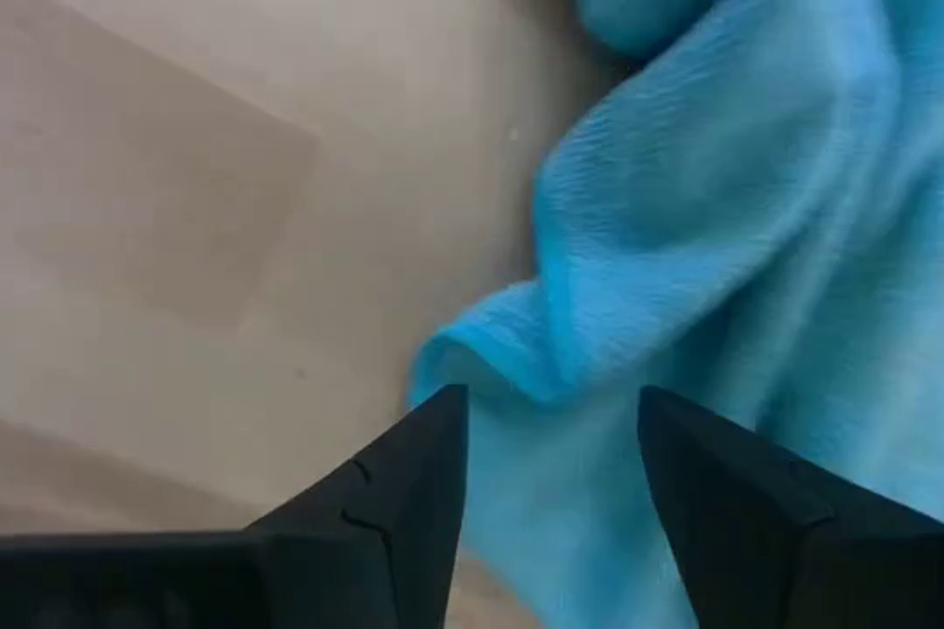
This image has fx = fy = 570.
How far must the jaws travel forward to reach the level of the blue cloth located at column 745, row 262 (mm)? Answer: 13 mm
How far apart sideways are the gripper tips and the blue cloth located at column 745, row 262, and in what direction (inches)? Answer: right 1.4 in
